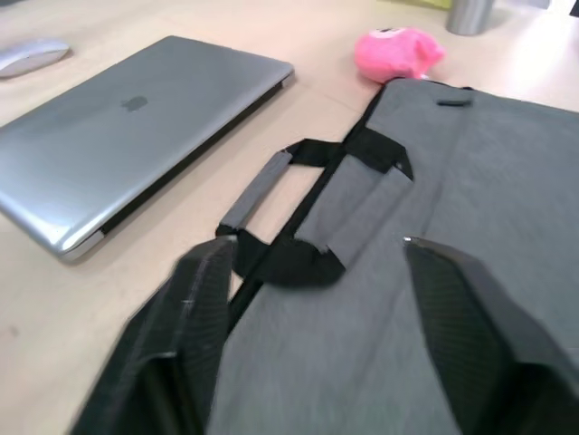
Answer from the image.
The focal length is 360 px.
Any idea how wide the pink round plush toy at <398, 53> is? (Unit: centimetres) 5.2 centimetres
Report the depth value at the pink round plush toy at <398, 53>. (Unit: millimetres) 378 millimetres
